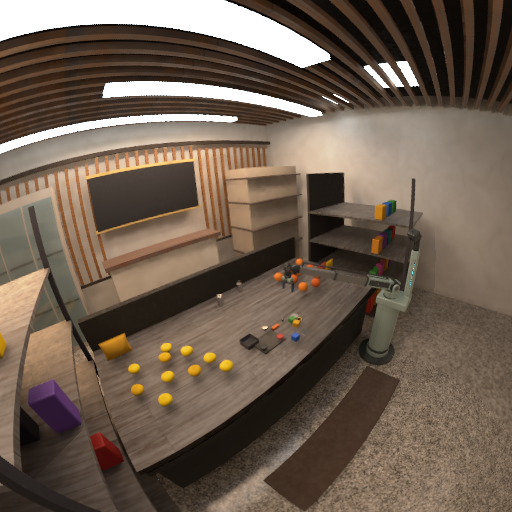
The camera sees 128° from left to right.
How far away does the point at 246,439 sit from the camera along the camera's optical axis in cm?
149.2

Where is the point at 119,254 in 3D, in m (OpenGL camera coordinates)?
(-2.406, 0.026, -3.538)

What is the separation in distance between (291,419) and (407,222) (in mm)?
2632

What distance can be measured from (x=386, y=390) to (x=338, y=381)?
21.90 inches

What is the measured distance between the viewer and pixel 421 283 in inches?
138.47

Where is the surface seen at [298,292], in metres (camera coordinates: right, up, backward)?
(0.476, -0.409, -2.509)

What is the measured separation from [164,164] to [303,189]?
9.942ft

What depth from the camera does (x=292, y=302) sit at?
2.33 metres

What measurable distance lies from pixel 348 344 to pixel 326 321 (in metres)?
0.92

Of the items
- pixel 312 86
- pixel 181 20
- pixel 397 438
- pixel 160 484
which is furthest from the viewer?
pixel 312 86

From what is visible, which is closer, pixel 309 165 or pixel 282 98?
pixel 282 98

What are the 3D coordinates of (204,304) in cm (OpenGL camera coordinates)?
(-56.5, -53.2, -242.7)

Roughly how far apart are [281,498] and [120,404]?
141.9 cm

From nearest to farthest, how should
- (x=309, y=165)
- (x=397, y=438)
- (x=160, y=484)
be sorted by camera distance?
(x=160, y=484) < (x=397, y=438) < (x=309, y=165)

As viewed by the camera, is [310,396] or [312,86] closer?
[310,396]

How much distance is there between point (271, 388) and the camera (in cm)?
137.9

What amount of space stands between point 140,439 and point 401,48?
11.439ft

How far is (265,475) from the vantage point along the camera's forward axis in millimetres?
1251

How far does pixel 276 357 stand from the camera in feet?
5.34

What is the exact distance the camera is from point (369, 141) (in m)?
3.48

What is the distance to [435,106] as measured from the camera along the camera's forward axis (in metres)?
2.32

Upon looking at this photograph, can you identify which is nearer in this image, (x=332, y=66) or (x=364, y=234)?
(x=332, y=66)

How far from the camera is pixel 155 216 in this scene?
3600 millimetres
